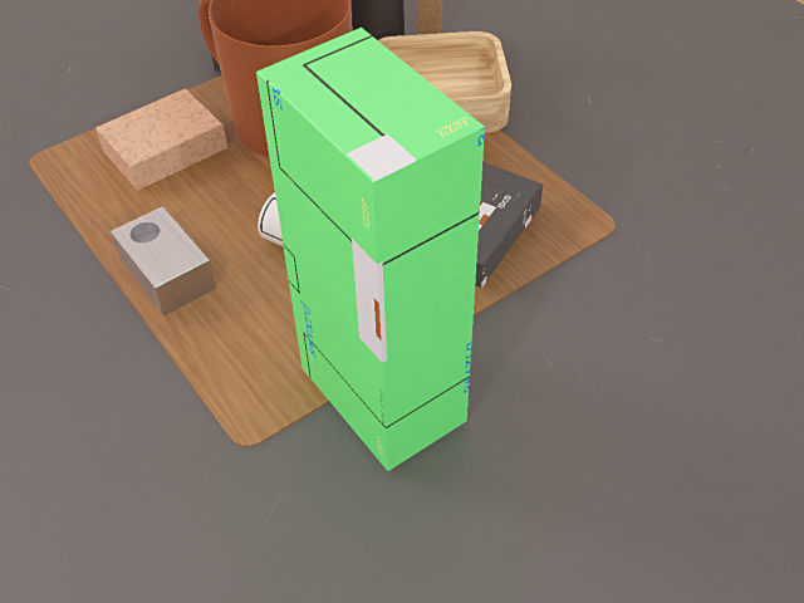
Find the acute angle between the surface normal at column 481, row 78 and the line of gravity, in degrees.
0
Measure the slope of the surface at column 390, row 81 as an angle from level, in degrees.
0
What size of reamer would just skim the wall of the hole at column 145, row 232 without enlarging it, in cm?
1.9
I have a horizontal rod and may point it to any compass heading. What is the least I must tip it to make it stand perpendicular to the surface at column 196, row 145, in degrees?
1
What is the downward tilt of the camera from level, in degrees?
49
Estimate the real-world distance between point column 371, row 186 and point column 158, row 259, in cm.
26.5
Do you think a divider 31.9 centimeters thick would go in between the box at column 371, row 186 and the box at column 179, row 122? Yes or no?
No
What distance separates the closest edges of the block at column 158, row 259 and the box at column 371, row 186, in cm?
8.7
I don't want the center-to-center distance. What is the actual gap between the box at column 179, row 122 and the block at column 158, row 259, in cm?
5.2
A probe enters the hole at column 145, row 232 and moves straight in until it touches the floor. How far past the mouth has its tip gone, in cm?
0.8
